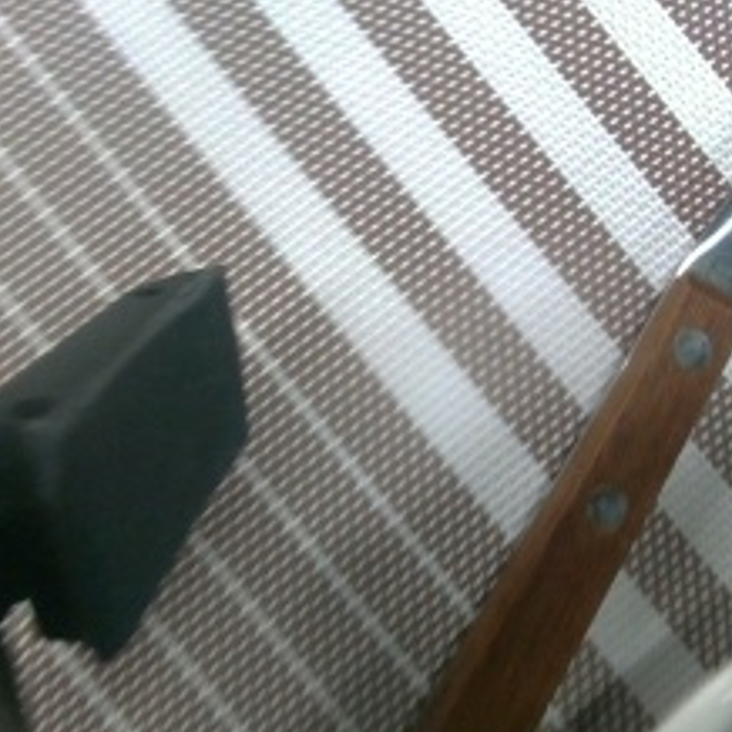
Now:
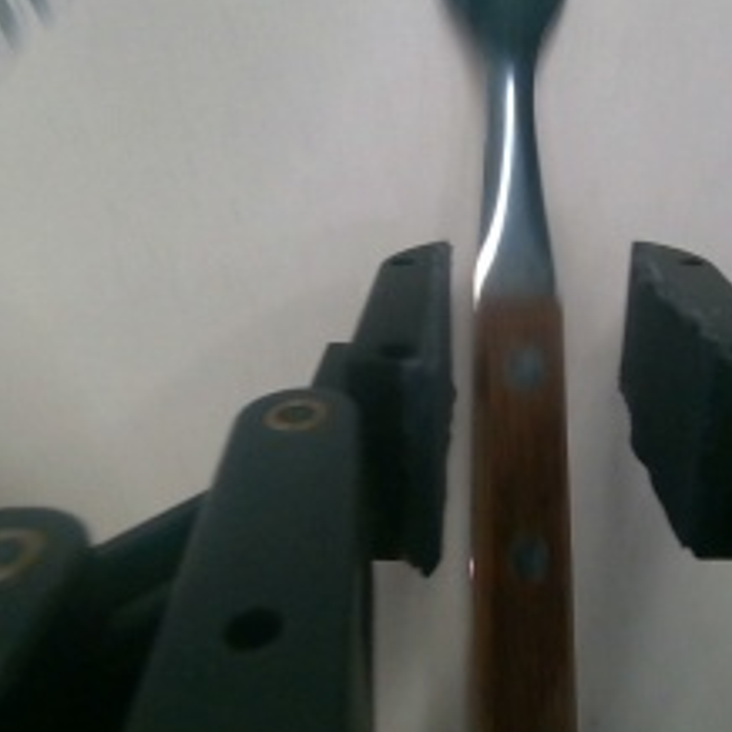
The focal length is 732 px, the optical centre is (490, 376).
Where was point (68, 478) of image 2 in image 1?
out of view
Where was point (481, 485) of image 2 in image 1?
on the gripper
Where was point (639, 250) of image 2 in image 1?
on the gripper
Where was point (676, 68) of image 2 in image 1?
out of view
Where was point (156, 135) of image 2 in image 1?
out of view
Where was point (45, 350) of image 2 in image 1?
out of view
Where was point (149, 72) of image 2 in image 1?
out of view
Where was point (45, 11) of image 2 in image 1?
out of view
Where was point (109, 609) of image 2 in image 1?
on the gripper
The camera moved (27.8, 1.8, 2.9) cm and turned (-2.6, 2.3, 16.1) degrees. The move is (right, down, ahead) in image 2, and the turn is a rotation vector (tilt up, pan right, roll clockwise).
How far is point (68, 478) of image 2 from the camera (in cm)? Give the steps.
Same point in image 1: out of view, so can't triangulate
Depth by eye: about 11.0 cm
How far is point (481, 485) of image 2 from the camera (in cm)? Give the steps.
Same point in image 1: it moves with the camera, so can't triangulate
Depth by eye: about 10.2 cm
